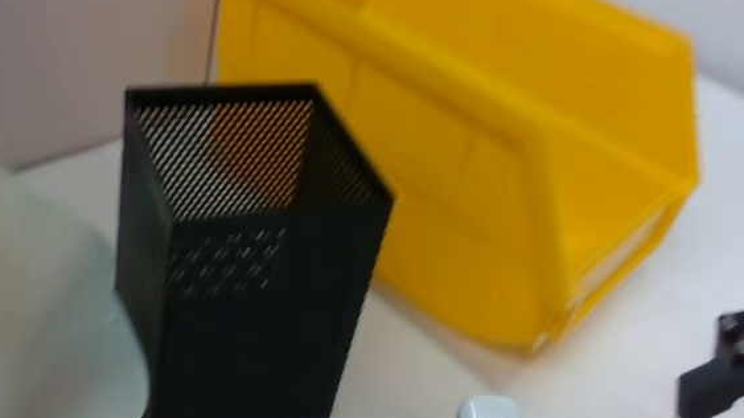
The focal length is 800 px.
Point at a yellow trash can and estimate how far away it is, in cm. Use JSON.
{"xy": [492, 131], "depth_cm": 30.1}
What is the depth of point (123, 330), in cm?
25.5
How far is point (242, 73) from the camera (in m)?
0.393
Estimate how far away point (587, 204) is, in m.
0.417
